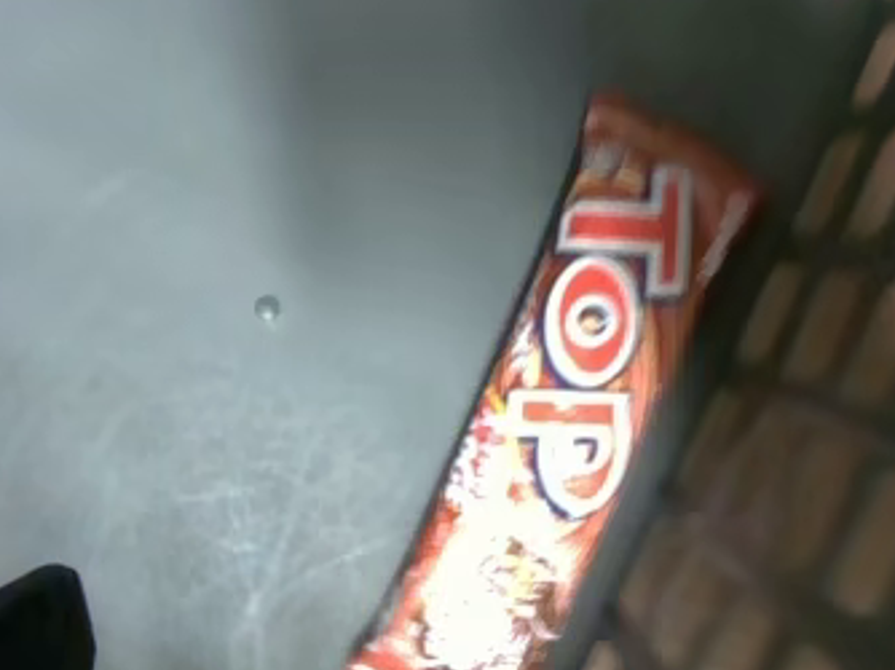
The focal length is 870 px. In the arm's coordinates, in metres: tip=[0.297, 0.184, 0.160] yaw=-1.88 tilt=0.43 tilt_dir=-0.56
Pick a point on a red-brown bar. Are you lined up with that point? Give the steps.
Red-brown bar: pixel (446, 668)
Going straight down, the gripper lands at: (433, 414)
Gap right in the image ≈ 0.004 m
Gap up in the image ≈ -0.066 m
Image right, in the arm's axes = (cos(yaw), sin(yaw)) = (cos(-1.88), sin(-1.88)) = (-0.304, -0.953)
Image up, in the arm's axes = (-sin(yaw), cos(yaw)) = (0.953, -0.304)
Move = gap right × image right + gap up × image up = 0.004 × (-0.304, -0.953) + (-0.066) × (0.953, -0.304) = (-0.064, 0.016) m
New position = tip + move = (0.297, 0.184) + (-0.064, 0.016) = (0.233, 0.200) m
Distance to move = √((-0.064)² + 0.016²) = 0.066 m
Lined up (within 0.02 m)? 0.066 ≥ 0.02, so no
